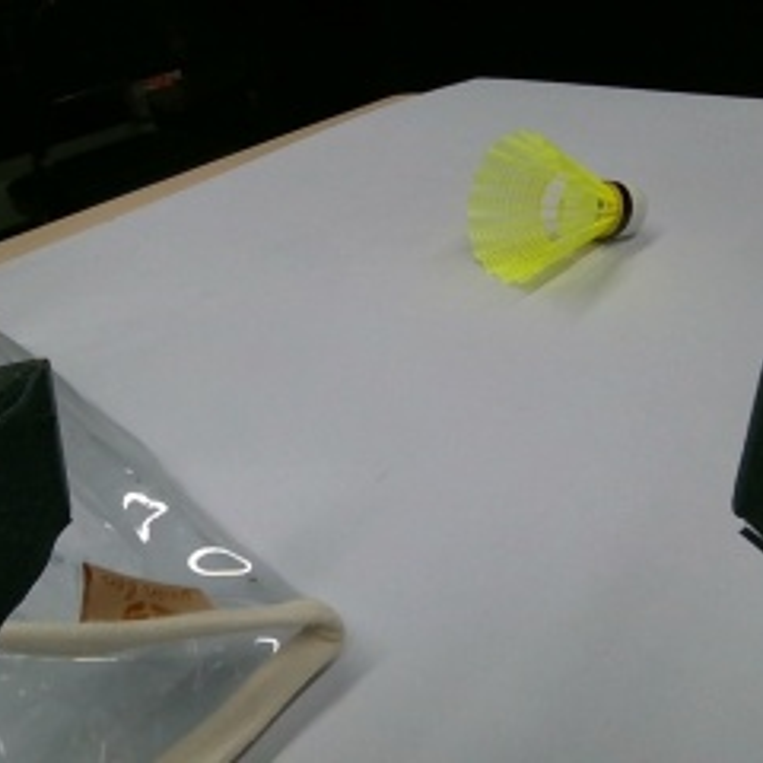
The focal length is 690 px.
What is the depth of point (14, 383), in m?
0.084
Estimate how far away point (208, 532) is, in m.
0.204
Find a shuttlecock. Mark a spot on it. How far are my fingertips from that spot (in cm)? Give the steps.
Where the fingertips would meet: at (414, 393), depth ≈ 11.2 cm
Shuttlecock: at (545, 208), depth ≈ 32.6 cm
Forward = object depth − fingertip depth = 32.6 − 11.2 = 21.4 cm
Right of the fingertips ≈ 8.1 cm
Down from the fingertips ≈ -8.4 cm
Distance = √(forward² + right² + down²) = √(21.4² + 8.1² + (-8.4)²) = 24.4 cm
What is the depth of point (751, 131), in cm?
44.8
